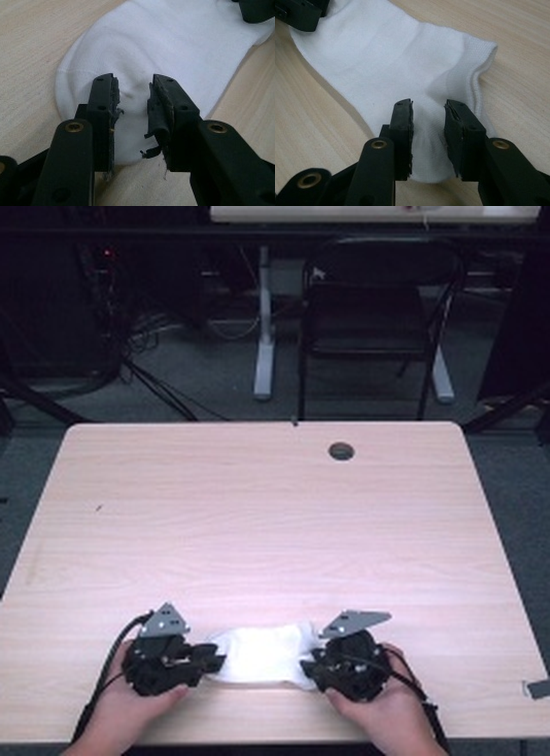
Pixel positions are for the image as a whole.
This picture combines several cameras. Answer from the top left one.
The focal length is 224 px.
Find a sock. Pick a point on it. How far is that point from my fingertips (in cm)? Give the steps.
Where the fingertips would meet: pixel (133, 97), depth: about 11.4 cm
Sock: pixel (164, 36), depth: about 14.2 cm
Ahead = object depth - fingertip depth = 14.2 - 11.4 = 2.8 cm
Right of the fingertips: about 2.2 cm
Down from the fingertips: about -3.7 cm
Total distance = sqrt(ahead^2 + right^2 + down^2) = sqrt(2.8^2 + 2.2^2 + (-3.7)^2) = 5.1 cm
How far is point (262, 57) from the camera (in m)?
0.168
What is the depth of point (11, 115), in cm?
10.5
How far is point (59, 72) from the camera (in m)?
0.116
